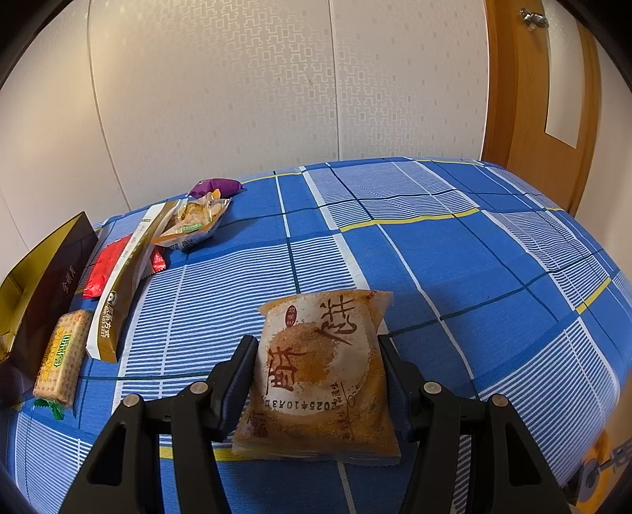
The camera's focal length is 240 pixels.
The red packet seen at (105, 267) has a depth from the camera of 185 millimeters.
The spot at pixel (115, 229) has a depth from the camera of 273 millimeters.
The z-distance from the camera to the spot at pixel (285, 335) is 110 millimeters.
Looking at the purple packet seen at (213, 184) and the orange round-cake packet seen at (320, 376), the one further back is the purple packet.
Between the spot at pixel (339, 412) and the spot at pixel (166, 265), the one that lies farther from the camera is the spot at pixel (166, 265).
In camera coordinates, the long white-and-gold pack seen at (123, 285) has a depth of 155 millimeters.
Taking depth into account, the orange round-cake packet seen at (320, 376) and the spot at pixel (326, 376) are 3 millimeters apart.
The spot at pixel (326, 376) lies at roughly 94 millimeters from the camera.
